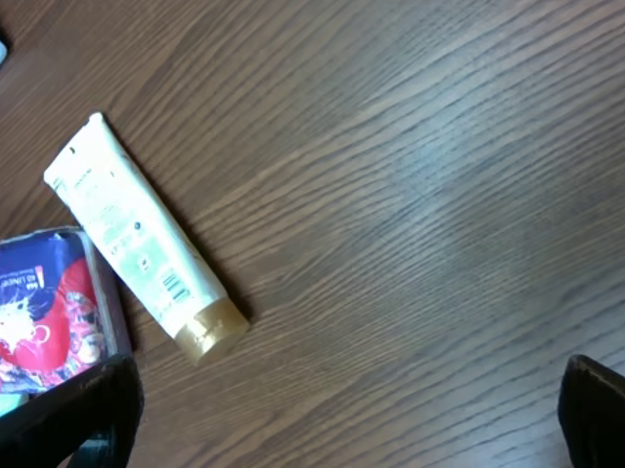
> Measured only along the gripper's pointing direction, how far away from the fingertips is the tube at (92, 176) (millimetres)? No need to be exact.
Around 264 mm forward.
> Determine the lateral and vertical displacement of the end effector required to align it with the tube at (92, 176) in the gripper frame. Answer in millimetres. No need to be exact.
Move 202 mm left and 52 mm down.
